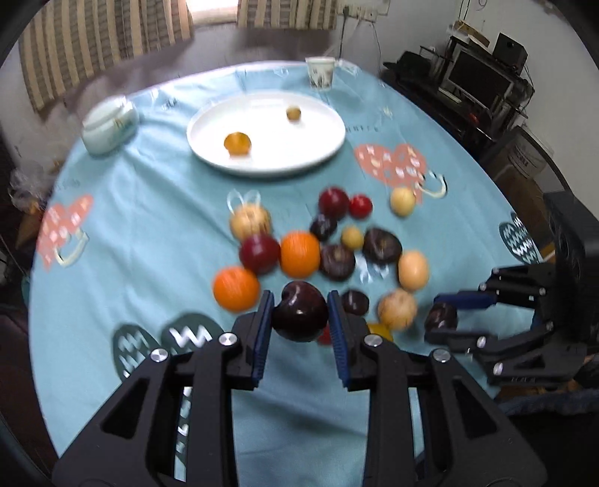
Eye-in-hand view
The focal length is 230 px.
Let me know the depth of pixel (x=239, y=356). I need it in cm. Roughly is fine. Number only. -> 7
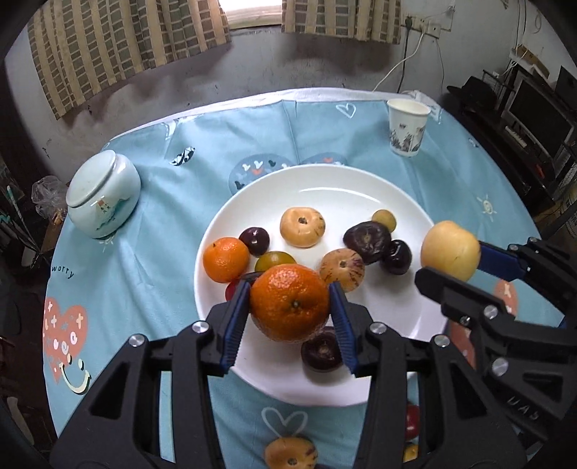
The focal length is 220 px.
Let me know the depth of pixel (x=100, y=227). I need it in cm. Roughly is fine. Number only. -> 23
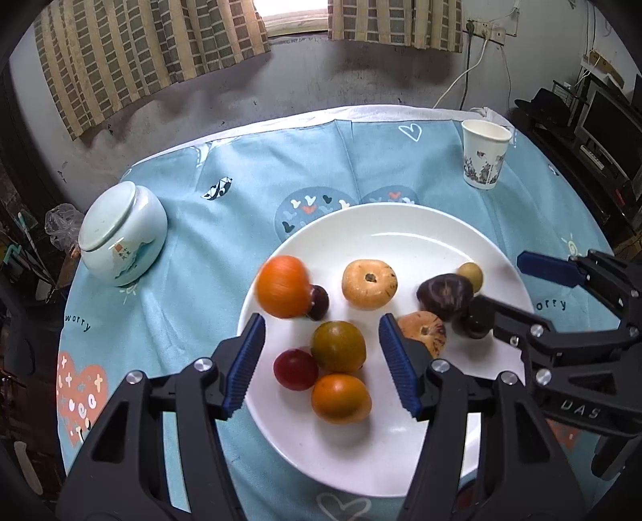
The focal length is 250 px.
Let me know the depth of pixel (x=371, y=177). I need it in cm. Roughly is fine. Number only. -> 30
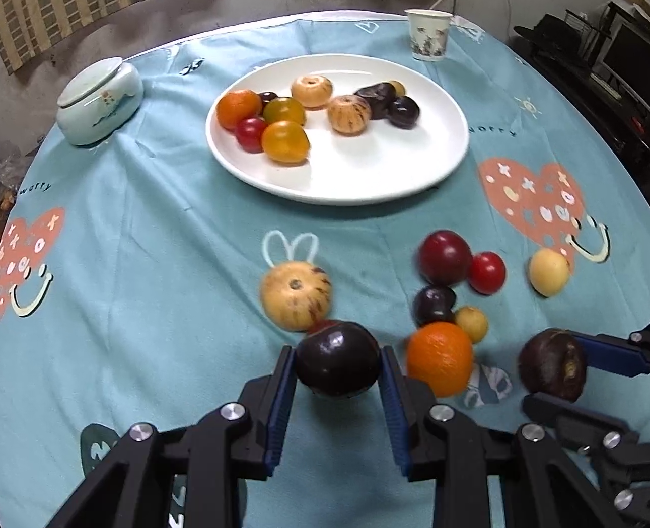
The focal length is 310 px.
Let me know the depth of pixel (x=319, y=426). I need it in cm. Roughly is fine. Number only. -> 17
